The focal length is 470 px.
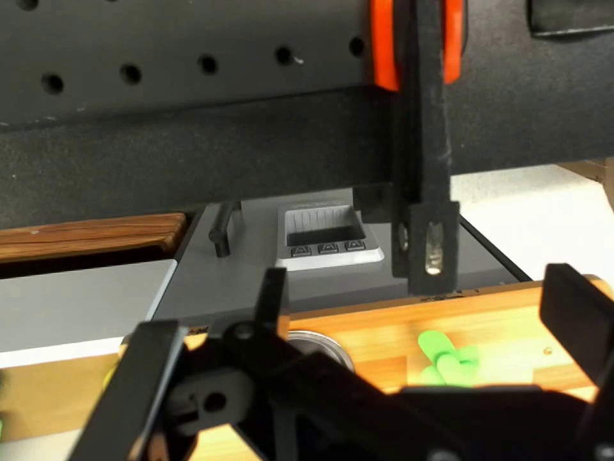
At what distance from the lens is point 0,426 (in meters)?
0.516

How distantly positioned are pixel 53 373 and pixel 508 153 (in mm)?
492

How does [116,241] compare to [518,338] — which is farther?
[116,241]

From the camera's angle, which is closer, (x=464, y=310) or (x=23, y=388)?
(x=464, y=310)

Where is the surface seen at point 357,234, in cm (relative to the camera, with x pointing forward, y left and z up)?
(53.5, -5.8, -0.5)

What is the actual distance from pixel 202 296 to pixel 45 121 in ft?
0.818

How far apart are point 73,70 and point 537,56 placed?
0.206 meters

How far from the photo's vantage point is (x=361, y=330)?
37.4cm

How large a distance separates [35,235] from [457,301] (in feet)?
1.851

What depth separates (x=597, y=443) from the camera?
0.225 ft

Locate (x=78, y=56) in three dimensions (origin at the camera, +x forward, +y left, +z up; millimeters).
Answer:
(203, 94, 72)

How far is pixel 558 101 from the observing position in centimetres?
22.0

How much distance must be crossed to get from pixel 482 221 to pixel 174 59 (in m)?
0.872

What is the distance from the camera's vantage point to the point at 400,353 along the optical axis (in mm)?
383

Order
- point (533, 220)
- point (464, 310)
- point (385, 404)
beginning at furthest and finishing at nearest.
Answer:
point (533, 220) → point (464, 310) → point (385, 404)

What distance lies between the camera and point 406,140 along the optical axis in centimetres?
20.7

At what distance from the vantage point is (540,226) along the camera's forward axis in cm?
96.9

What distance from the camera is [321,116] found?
9.13 inches

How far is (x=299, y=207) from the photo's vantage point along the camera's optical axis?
655mm

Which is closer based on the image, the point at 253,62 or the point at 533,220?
the point at 253,62

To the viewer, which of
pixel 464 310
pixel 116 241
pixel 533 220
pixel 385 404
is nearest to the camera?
pixel 385 404

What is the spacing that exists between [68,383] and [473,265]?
0.434 meters

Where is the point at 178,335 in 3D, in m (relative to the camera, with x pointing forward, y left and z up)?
(0.112, 0.030, -0.025)
